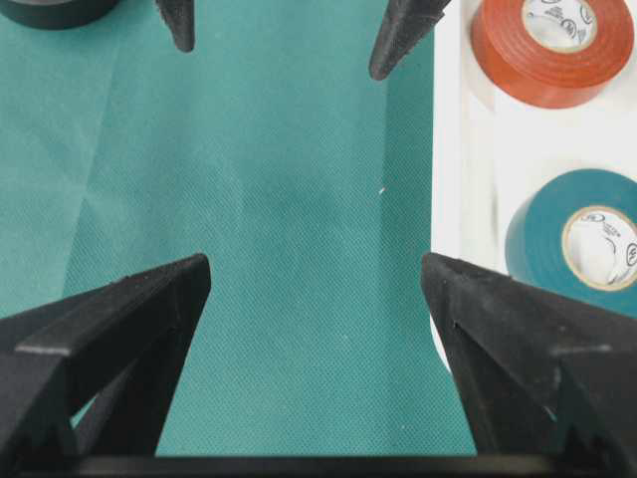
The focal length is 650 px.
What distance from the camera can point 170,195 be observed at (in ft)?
0.917

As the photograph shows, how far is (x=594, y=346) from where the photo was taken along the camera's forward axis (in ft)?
0.290

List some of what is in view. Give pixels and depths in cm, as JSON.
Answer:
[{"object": "red-orange roll", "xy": [552, 45], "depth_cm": 31.7}]

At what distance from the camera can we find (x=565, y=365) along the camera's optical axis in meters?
0.083

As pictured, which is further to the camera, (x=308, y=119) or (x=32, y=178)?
(x=308, y=119)

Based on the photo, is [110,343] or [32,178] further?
[32,178]

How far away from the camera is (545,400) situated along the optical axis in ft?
0.294

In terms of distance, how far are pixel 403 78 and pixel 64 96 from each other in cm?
15.6

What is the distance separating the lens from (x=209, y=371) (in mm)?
259

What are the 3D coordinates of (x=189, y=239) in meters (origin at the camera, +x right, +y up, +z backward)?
(-0.053, 0.004, -0.275)

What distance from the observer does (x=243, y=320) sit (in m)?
0.267

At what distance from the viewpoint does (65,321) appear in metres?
0.101

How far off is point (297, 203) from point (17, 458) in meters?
0.213

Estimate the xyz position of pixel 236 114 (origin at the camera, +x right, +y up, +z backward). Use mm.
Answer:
(-35, 61, -295)

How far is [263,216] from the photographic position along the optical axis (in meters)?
0.282

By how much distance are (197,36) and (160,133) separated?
0.175 ft

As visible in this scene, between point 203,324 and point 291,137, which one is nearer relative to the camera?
point 203,324

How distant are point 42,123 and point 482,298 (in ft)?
0.763
